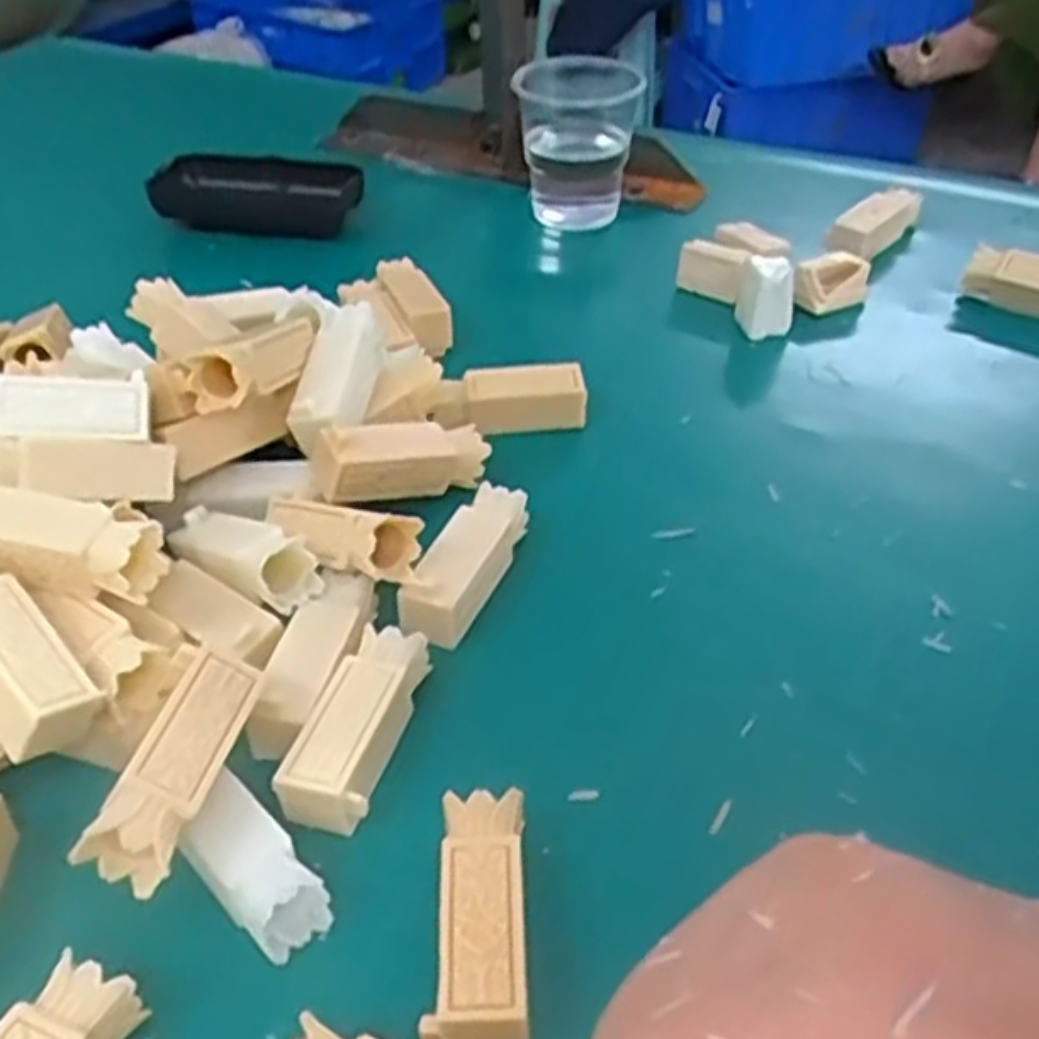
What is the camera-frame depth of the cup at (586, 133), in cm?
59.0
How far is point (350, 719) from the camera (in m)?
0.30
